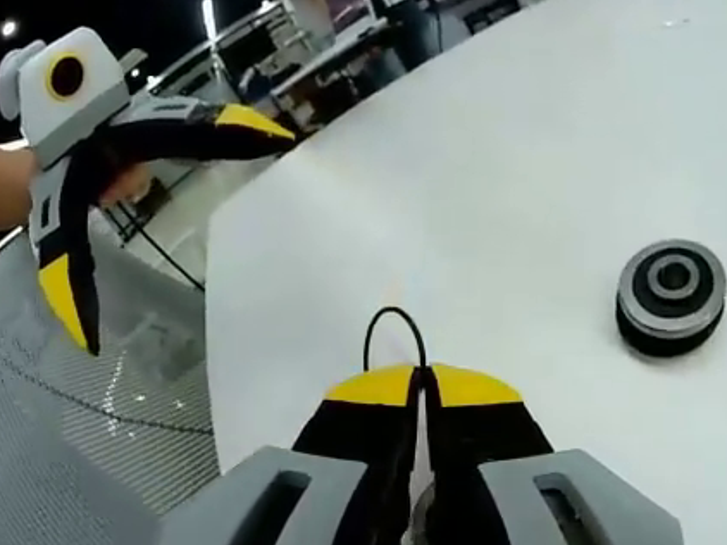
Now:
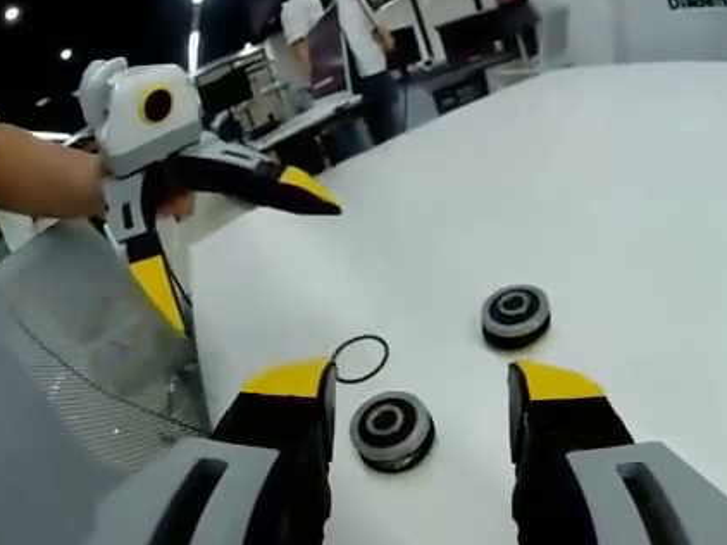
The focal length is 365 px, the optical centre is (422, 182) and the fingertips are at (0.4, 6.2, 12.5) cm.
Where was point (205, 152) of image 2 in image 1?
[136, 114]
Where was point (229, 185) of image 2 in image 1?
[172, 145]
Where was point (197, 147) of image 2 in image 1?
[126, 111]
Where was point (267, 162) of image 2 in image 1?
[204, 106]
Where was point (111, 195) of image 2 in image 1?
[36, 192]
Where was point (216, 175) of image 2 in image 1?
[156, 137]
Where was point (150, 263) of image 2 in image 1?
[56, 265]
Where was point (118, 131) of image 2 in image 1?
[31, 118]
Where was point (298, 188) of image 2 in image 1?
[241, 127]
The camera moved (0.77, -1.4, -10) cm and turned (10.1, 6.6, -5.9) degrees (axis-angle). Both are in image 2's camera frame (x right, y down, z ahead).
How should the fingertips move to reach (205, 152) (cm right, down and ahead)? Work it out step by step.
Match in image 1: (136, 114)
Lens distortion: too large to triangulate
Depth ≈ 23.0 cm
Right of the camera ≈ -15.7 cm
Down from the camera ≈ -2.2 cm
Offset = (right, down, depth) - fingertips = (-15.7, -2.2, 23.0) - (0.4, 6.2, 12.5) = (-16.1, -8.4, 10.5) cm
Between the fingers? no
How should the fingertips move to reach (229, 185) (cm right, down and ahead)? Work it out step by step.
Match in image 1: (172, 145)
Lens distortion: too large to triangulate
Depth ≈ 23.2 cm
Right of the camera ≈ -13.6 cm
Down from the camera ≈ 0.2 cm
Offset = (right, down, depth) - fingertips = (-13.6, 0.2, 23.2) - (0.4, 6.2, 12.5) = (-14.0, -6.0, 10.7) cm
Between the fingers? no
